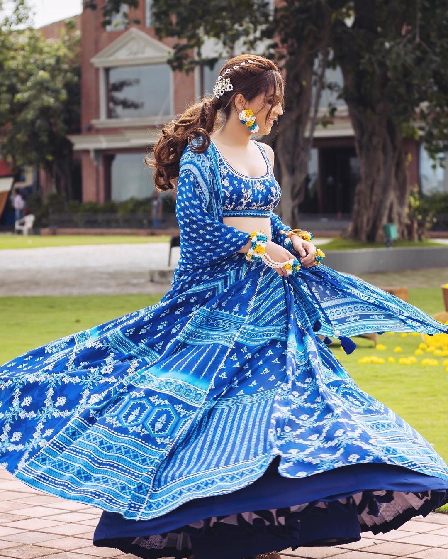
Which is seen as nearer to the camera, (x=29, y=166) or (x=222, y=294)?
(x=222, y=294)

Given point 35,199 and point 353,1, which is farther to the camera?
point 35,199

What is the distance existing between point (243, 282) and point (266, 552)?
1.03 metres

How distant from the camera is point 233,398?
3.29 meters

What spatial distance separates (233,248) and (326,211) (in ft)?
111

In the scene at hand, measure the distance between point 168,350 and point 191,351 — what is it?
0.10 meters

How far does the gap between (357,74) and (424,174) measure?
17.0 m

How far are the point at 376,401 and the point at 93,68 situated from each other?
3911 centimetres

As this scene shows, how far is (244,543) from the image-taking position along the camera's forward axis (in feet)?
10.4

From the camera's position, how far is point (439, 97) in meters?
17.2

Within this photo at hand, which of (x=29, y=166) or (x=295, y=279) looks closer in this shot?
(x=295, y=279)

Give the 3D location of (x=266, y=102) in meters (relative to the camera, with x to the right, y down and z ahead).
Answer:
(0.17, -0.71, 3.70)

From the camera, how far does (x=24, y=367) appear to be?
3855 mm

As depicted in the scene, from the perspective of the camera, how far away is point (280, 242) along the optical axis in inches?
157

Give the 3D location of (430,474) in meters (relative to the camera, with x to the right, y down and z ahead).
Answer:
(0.67, 0.63, 3.02)

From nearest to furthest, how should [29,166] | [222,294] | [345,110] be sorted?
[222,294]
[345,110]
[29,166]

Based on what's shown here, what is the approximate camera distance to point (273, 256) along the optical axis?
3619mm

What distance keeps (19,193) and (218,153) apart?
41.7 metres

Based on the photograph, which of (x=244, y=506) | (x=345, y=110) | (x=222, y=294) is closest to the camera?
(x=244, y=506)

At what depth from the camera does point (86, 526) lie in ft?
13.3

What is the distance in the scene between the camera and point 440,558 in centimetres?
346

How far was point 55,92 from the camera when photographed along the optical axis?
40312 millimetres

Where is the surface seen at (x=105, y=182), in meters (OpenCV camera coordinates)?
(-5.31, -4.34, 41.38)
